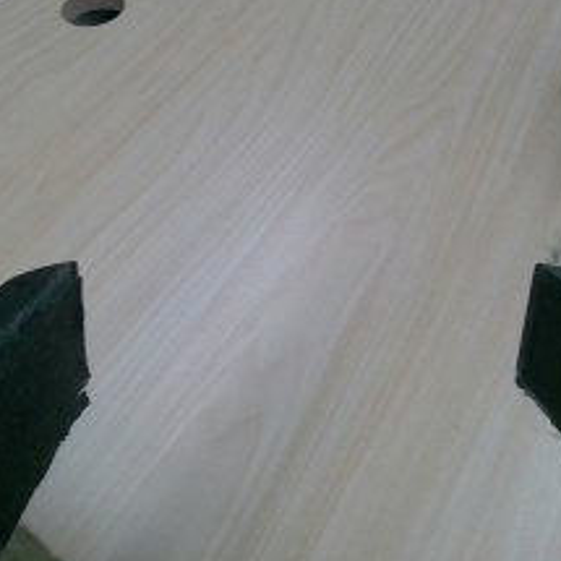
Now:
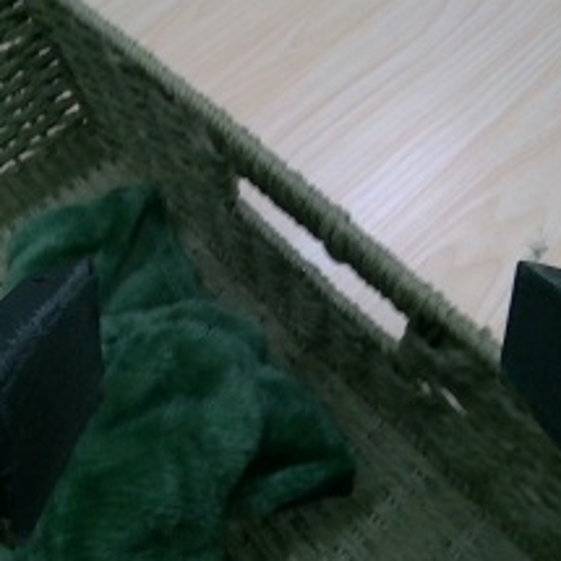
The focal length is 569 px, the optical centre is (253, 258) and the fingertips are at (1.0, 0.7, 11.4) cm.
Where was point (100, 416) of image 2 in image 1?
out of view
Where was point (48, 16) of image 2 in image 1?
out of view
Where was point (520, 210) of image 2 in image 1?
[281, 351]
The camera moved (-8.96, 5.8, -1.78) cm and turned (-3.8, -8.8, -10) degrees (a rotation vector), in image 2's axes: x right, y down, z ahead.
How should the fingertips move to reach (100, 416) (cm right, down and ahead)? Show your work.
Same point in image 1: out of view, so can't triangulate
Estimated depth ≈ 20.1 cm
Right of the camera = (x − centre x) × depth / focal length = (100 − 253) × 20.1 / 569 = -5.4 cm
Down from the camera = (y − centre y) × depth / focal length = (416 − 258) × 20.1 / 569 = 5.6 cm
From the fingertips = (right, down, depth) − fingertips = (-5.4, 5.6, 20.1) − (1.0, 0.7, 11.4) = (-6.4, 4.9, 8.7) cm
Between the fingers? no
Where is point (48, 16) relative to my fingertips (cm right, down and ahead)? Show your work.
Same point in image 1: out of view, so can't triangulate
Estimated depth ≈ 24.8 cm
Right of the camera = (x − centre x) × depth / focal length = (48 − 253) × 24.8 / 569 = -8.9 cm
Down from the camera = (y − centre y) × depth / focal length = (16 − 258) × 24.8 / 569 = -10.5 cm
From the fingertips = (right, down, depth) − fingertips = (-8.9, -10.5, 24.8) − (1.0, 0.7, 11.4) = (-9.9, -11.2, 13.4) cm
Between the fingers? no
